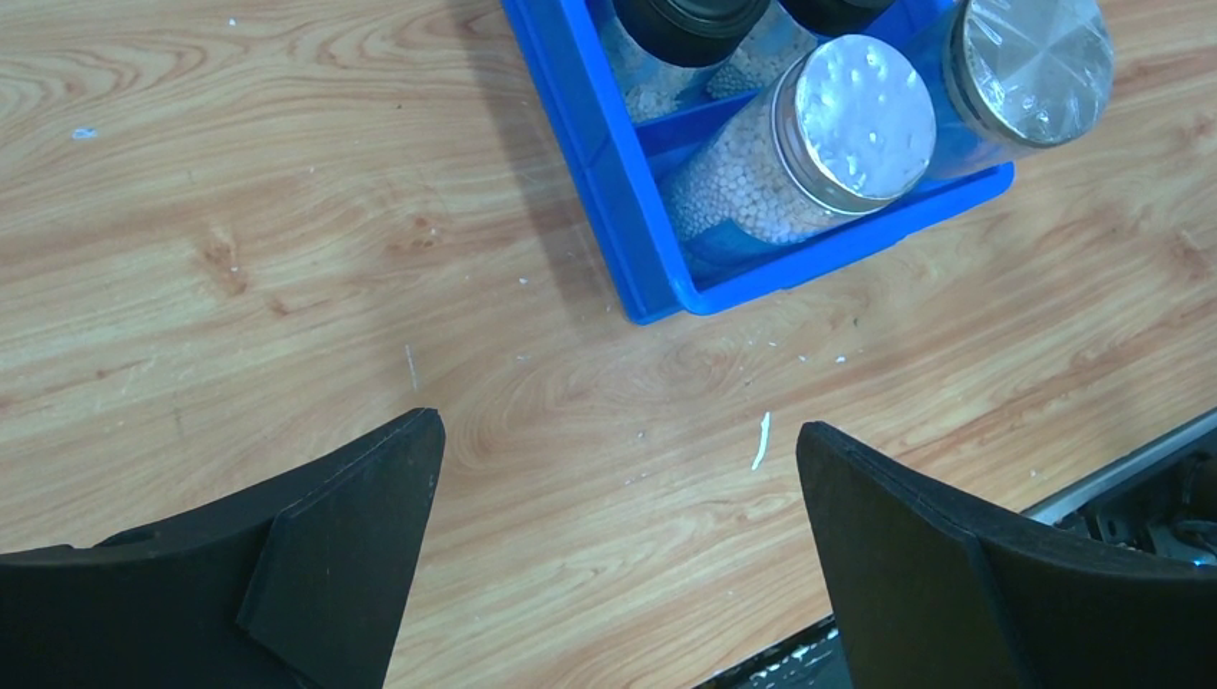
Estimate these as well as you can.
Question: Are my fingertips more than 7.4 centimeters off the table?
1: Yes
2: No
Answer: 1

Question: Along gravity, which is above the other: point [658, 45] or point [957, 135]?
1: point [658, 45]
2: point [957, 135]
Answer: 2

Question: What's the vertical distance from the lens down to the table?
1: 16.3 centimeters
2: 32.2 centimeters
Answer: 2

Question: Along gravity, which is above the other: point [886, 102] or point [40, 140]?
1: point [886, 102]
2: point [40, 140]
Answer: 1

